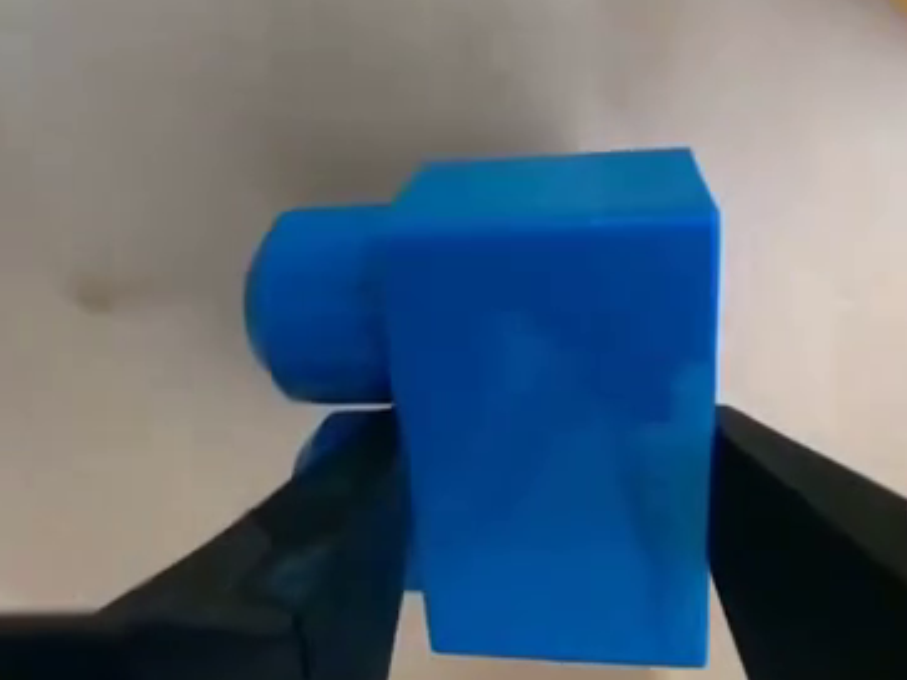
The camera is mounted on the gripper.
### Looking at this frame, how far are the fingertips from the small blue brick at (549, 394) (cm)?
Estimated at 2.1 centimeters.

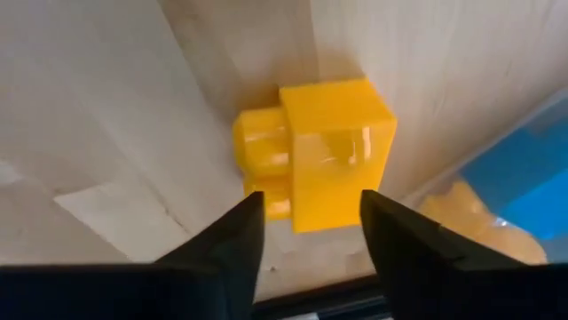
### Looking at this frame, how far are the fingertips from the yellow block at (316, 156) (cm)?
Estimated at 2.1 centimeters.

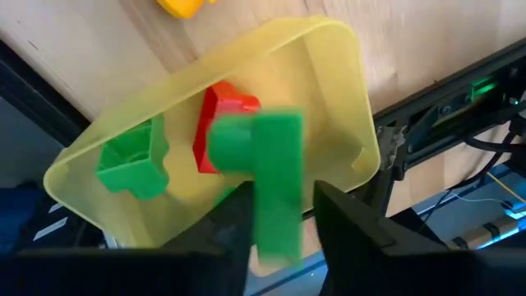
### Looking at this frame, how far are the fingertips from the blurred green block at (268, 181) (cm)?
Estimated at 1.3 centimeters.

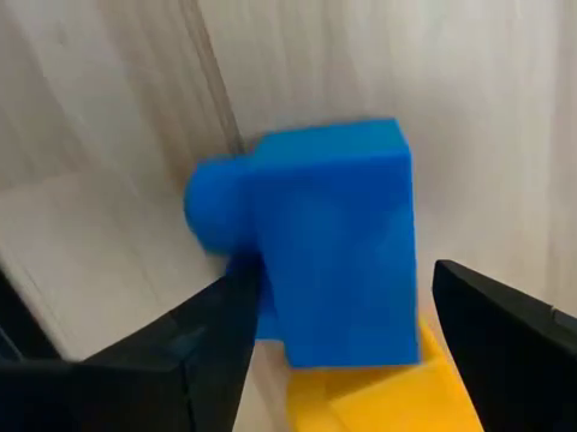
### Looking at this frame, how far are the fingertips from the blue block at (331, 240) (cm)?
Estimated at 2.2 centimeters.

